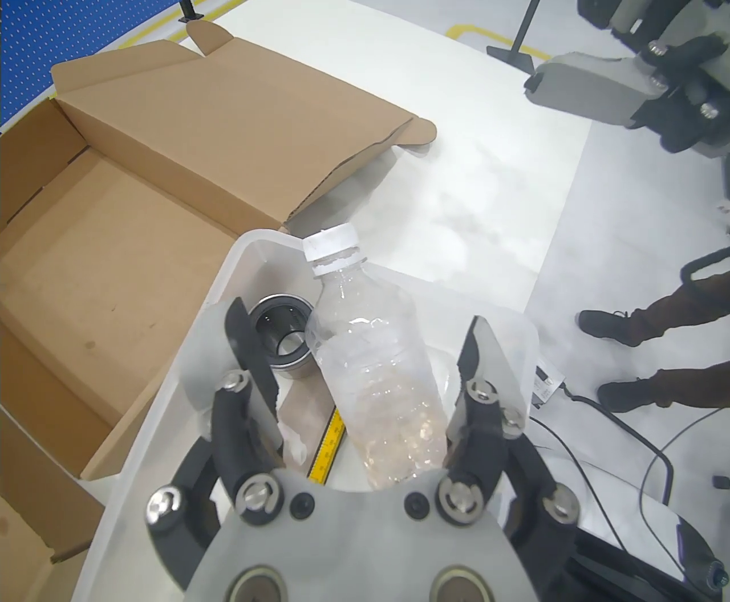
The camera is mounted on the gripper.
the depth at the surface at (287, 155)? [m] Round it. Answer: Maybe 0.25 meters.
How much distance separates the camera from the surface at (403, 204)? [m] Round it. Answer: Looks like 0.30 meters.
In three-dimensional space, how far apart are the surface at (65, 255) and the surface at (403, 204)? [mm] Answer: About 357 millimeters, straight-line.
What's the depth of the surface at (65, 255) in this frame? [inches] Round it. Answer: Somewhere near 10 inches.
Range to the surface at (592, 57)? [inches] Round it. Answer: About 4 inches from the camera.
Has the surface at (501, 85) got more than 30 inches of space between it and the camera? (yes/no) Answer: No
